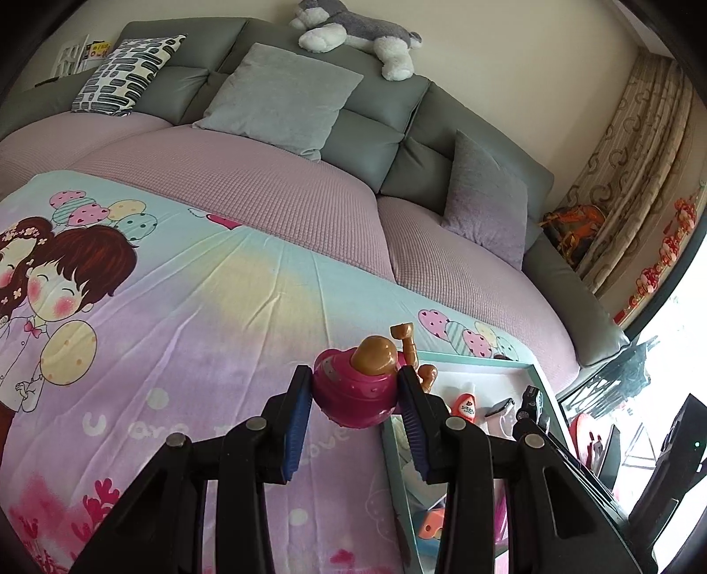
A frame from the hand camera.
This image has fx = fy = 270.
- Please report the distance between the lens and pixel (151, 184). (Unit: cm) Number only.
= 32.8
- Give an estimate of the distance between pixel (191, 267) and pixel (304, 82). (Unit: cm) Number only.
= 71.9
- What's the camera depth reading for pixel (304, 82)? (Unit: cm) Number only.
= 60.4
